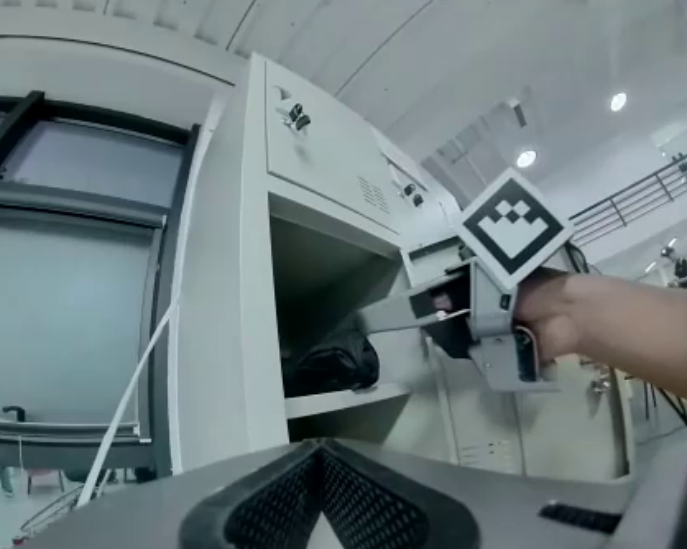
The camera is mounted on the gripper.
Between the point at (219, 270) and the point at (541, 285), the greater distance from the camera belongs to the point at (219, 270).
The camera sees the point at (350, 344) at a depth of 297 mm.
Looking through the camera, the point at (304, 117) is about 317 mm away.
The point at (469, 198) is at a depth of 5766 mm.
